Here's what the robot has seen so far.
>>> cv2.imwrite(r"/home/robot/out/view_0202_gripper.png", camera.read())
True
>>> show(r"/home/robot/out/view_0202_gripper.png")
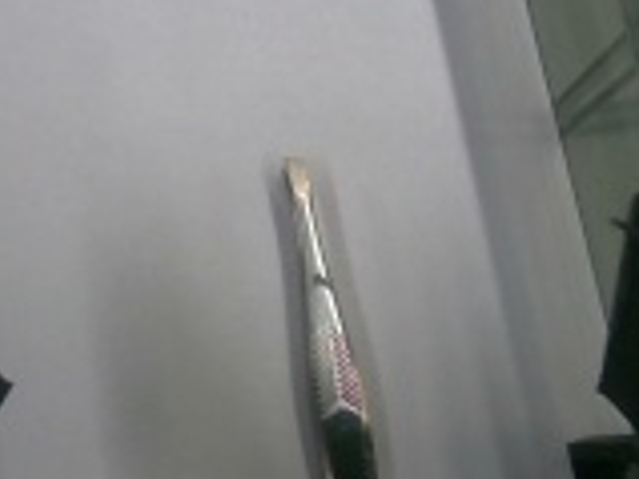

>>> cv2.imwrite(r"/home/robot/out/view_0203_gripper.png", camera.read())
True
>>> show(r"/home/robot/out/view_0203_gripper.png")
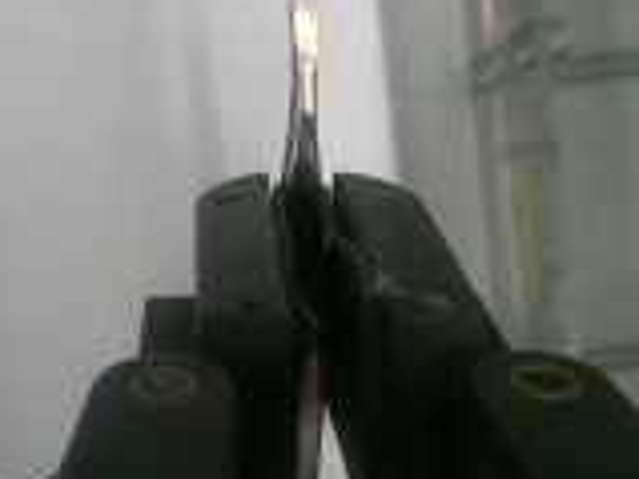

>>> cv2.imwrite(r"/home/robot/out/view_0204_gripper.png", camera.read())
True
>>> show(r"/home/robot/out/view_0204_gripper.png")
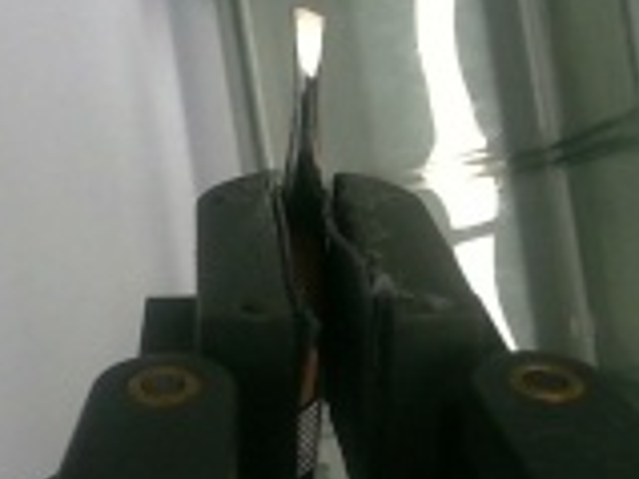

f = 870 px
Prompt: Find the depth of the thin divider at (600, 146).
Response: 16.7 centimetres

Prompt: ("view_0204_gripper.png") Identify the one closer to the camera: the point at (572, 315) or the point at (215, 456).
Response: The point at (215, 456)

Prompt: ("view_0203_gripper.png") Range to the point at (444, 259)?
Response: 9.4 centimetres

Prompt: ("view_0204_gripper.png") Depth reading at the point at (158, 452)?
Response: 6.7 centimetres

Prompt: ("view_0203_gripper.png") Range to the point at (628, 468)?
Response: 6.8 centimetres

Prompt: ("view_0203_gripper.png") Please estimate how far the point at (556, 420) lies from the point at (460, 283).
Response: 1.9 centimetres

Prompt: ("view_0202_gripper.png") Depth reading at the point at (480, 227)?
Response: 13.3 centimetres

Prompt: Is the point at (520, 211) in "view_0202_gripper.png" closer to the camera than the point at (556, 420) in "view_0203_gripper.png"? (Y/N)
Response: N

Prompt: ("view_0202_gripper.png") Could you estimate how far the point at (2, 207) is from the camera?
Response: 12.7 centimetres

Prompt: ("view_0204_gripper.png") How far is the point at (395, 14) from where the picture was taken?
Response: 18.8 centimetres

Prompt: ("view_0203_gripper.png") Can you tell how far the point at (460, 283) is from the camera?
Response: 8.9 centimetres

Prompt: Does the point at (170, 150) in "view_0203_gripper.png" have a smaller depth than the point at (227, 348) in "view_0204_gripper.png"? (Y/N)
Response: N

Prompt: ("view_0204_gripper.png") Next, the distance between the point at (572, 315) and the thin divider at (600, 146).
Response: 3.9 centimetres

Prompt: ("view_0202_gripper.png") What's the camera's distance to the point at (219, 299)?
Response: 12.7 centimetres

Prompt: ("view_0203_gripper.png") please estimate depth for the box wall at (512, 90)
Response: 15.0 centimetres

